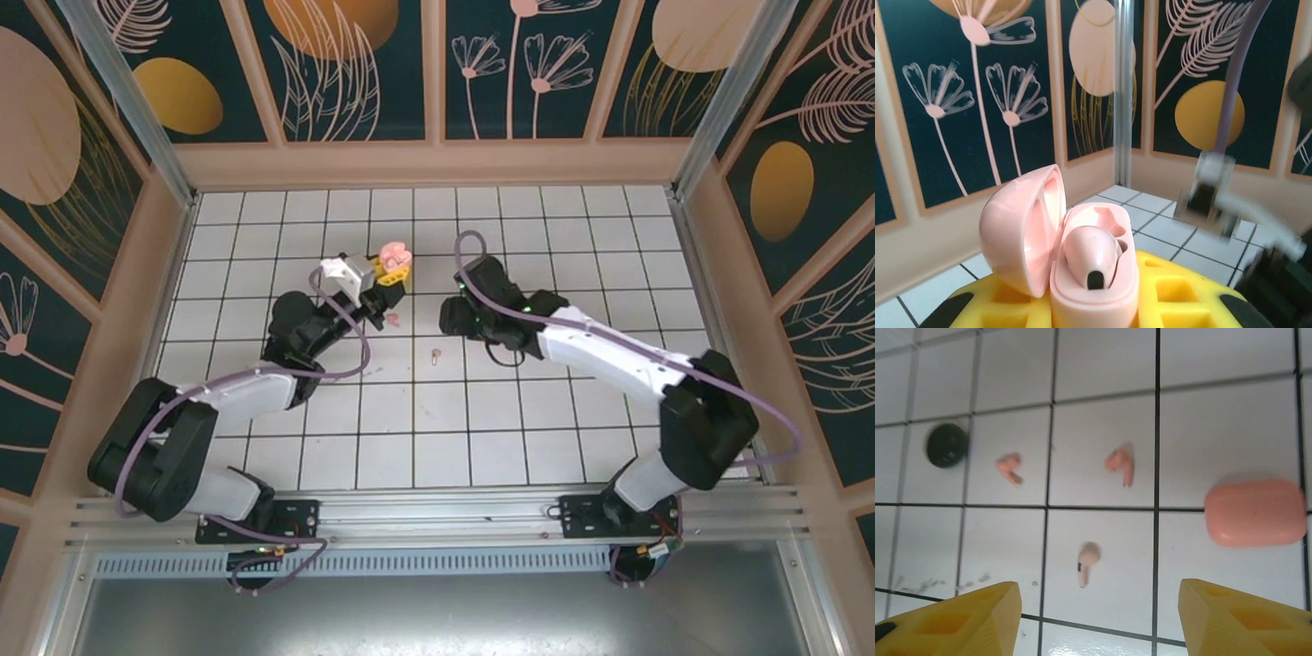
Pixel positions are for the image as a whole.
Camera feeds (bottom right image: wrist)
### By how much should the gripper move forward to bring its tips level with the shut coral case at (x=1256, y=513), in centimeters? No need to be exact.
Approximately 8 cm.

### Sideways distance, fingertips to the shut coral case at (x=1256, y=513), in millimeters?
Close to 104 mm right.

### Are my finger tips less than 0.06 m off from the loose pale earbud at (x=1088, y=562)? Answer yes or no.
no

